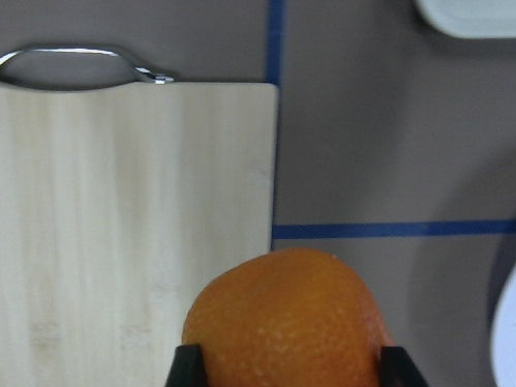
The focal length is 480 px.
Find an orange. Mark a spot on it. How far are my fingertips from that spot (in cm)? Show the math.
Where the fingertips would meet: pixel (288, 372), depth ≈ 16.0 cm
Orange: pixel (287, 328), depth ≈ 14.6 cm
Ahead = object depth - fingertip depth = 14.6 - 16.0 = -1.4 cm
Right of the fingertips ≈ -0.1 cm
Down from the fingertips ≈ -1.8 cm
Distance = sqrt(ahead^2 + right^2 + down^2) = sqrt((-1.4)^2 + (-0.1)^2 + (-1.8)^2) = 2.3 cm
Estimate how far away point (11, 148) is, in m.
0.28
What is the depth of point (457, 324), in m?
0.33
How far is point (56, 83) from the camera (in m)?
0.27
